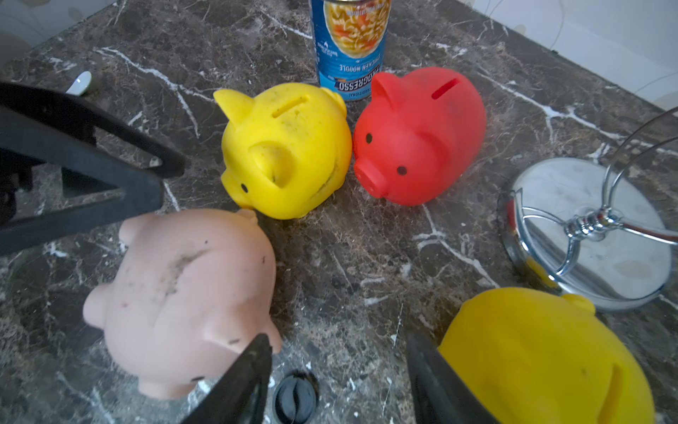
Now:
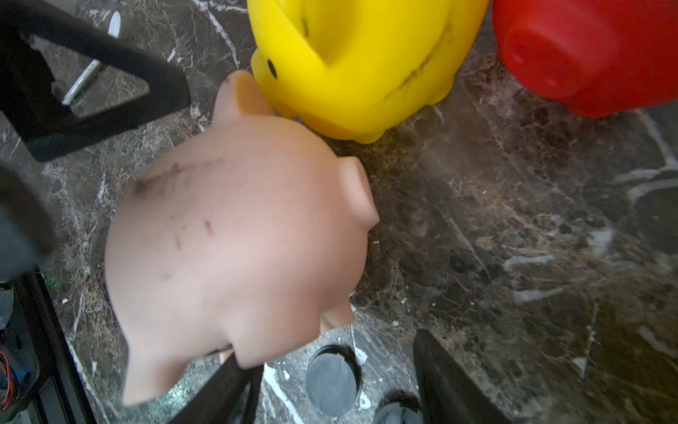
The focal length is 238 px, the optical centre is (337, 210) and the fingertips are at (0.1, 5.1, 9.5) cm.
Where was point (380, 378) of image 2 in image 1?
[283, 363]
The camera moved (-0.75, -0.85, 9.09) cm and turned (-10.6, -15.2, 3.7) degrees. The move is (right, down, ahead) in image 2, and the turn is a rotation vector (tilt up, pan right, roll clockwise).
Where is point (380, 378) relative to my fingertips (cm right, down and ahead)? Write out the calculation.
In image 1: (283, 363)
Lens distortion: small
Corrected for the turn = (283, 363) rotated by (10.6, 15.2, -3.7) degrees = (357, 305)
Disparity in y = 305 − 378 = -73 px
Pixels from centre = 305 − 210 = 95 px
Depth = (focal length × move down − pixels from centre × move ahead) / disparity = (238 × (-0.85) − 95 × 9.09) / (-73) = (-202.3 − 863.55) / (-73) = -1065.85 / (-73) = 14.6 cm
Right of the camera ≈ 2.7 cm
Down from the camera ≈ 9.6 cm
Offset = (right, down, depth) − fingertips = (2.7, 9.6, 14.6) − (0.1, 5.1, 9.5) = (2.6, 4.5, 5.1) cm
Would closing now pinch that exact spot? no
